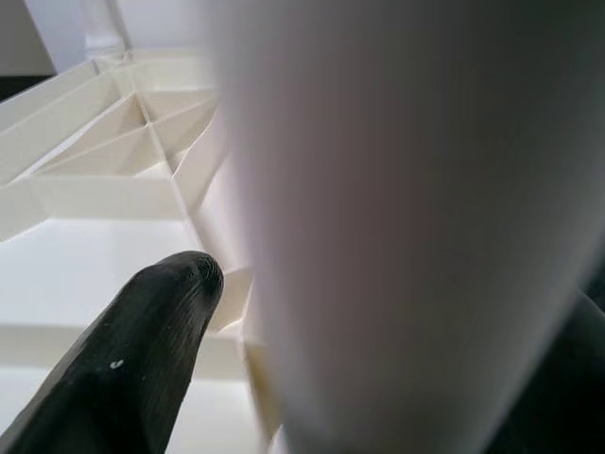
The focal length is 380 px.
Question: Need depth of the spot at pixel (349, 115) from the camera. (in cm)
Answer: Roughly 6.4 cm from the viewpoint.

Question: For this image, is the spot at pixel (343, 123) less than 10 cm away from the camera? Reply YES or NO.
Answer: YES.

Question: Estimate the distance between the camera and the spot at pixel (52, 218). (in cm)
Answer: The spot at pixel (52, 218) sits about 26.4 cm away.

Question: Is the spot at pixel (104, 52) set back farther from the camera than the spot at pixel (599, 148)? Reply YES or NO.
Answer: YES.

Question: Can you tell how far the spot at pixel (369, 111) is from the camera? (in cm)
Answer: 6.2 cm from the camera.

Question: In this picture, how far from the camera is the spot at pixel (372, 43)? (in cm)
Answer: Looks like 6.0 cm.

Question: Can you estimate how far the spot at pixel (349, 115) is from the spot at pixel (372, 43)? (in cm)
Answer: My estimate is 1.2 cm.

